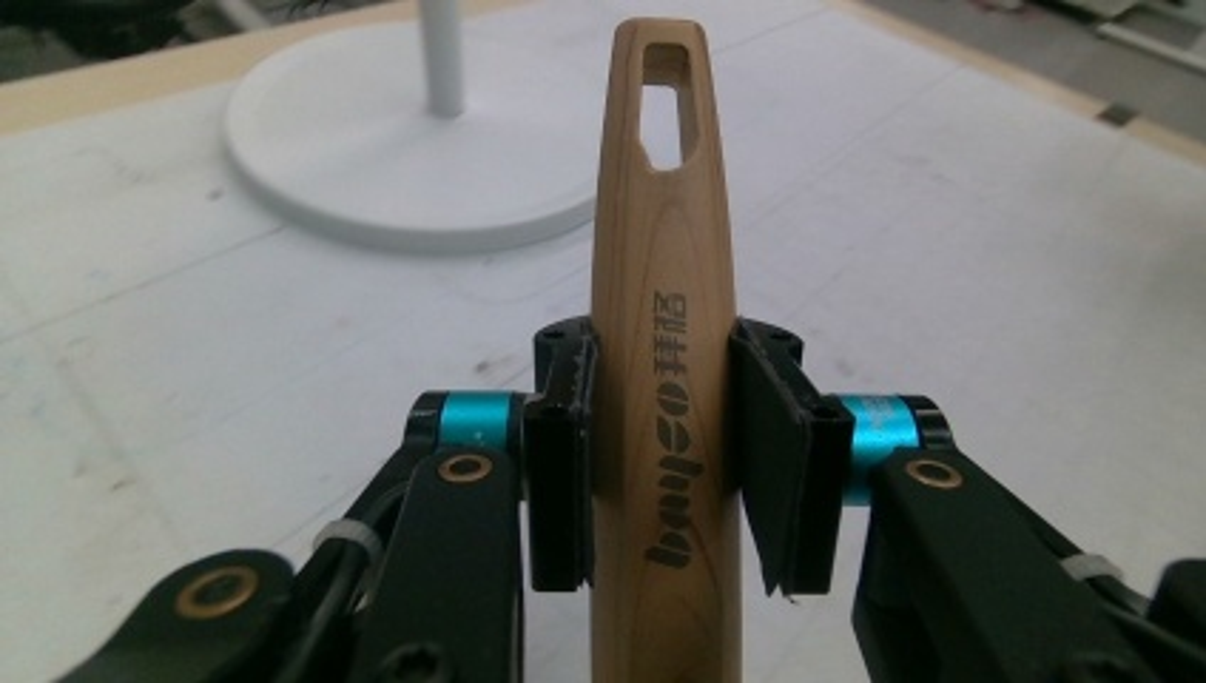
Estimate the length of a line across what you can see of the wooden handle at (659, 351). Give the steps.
Physical size ≈ 1.8 cm
Opposite edges: (601, 351), (723, 351)
Size in pixels = 723 - 601 = 122 px
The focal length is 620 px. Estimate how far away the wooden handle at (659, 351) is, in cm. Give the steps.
Depth = focal length × physical size / size in pixels = 620 × 1.8 / 122 = 9.1 cm
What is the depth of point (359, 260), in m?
0.262
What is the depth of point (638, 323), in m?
0.088
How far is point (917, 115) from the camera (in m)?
0.427
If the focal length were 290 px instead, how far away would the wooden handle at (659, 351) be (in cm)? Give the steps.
Depth = focal length × physical size / size in pixels = 290 × 1.8 / 122 = 4.3 cm
